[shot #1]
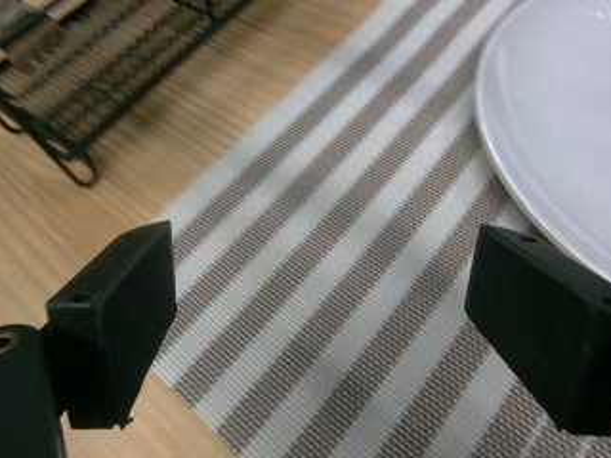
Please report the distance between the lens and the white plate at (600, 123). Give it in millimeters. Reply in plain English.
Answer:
191mm or so.
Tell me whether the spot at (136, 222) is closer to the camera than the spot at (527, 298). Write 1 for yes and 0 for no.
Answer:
0
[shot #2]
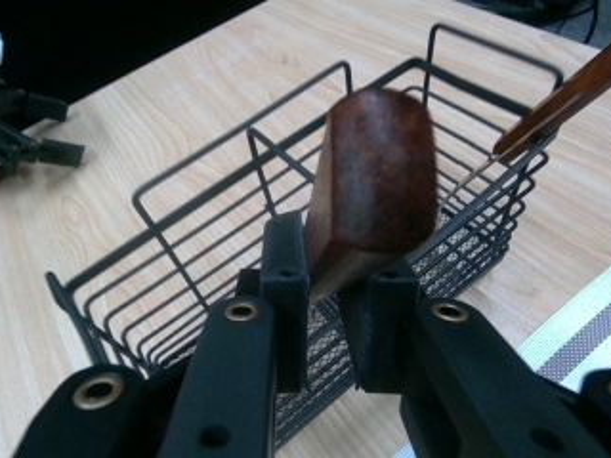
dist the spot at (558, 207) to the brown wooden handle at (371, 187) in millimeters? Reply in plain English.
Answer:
Close to 303mm.
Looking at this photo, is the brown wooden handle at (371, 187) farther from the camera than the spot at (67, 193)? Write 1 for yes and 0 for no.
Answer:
0
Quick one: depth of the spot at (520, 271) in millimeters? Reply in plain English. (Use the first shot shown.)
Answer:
That's 85mm.
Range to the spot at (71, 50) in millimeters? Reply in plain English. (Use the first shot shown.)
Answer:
It's 233mm away.
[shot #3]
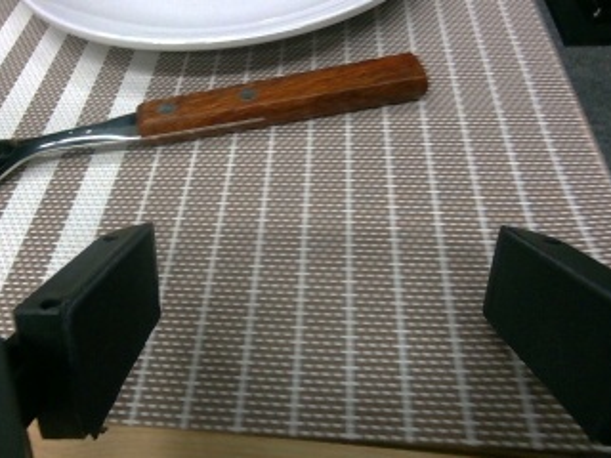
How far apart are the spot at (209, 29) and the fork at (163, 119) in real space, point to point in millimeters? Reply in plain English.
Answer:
Close to 39mm.
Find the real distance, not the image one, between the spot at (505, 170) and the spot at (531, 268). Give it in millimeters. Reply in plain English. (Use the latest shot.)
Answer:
It comes to 61mm.
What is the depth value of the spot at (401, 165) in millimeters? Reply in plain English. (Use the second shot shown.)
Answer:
Somewhere near 52mm.
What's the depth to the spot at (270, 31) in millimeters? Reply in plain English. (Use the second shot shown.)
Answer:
It's 511mm away.
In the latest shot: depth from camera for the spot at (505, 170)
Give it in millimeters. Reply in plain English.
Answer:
About 132mm from the camera.
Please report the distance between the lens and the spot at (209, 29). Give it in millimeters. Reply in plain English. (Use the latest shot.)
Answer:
I'd estimate 146mm.
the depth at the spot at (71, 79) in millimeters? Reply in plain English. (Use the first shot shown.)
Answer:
Roughly 226mm.
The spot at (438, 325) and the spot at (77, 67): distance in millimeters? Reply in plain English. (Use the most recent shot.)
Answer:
roughly 165mm
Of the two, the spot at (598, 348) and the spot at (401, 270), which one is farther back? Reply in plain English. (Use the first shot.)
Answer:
The spot at (401, 270) sits farther back.
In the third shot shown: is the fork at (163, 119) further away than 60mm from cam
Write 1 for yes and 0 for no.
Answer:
1
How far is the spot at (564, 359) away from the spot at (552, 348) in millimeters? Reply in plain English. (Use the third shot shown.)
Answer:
It's about 3mm.
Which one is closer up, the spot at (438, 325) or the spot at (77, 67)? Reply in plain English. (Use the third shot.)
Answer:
The spot at (438, 325) is nearer.
